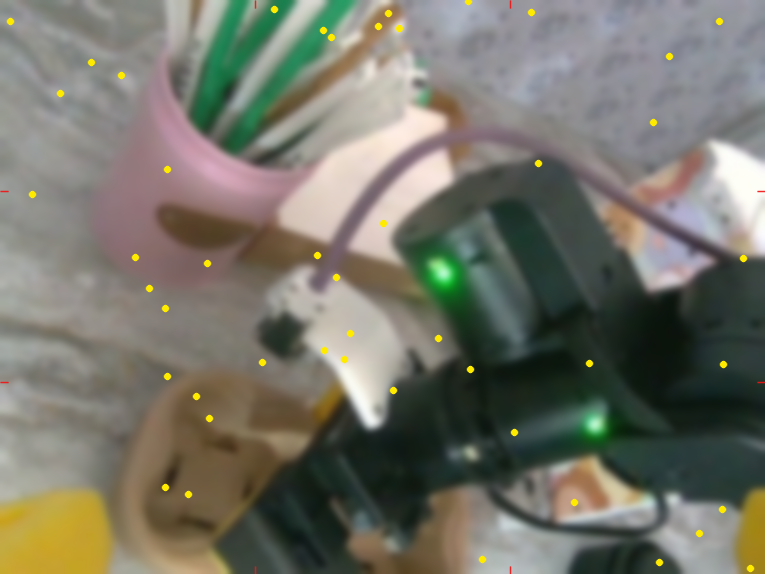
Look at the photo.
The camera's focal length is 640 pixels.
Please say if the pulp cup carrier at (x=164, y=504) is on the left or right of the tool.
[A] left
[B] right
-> A
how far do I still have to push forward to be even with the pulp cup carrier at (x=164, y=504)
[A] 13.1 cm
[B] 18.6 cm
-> B
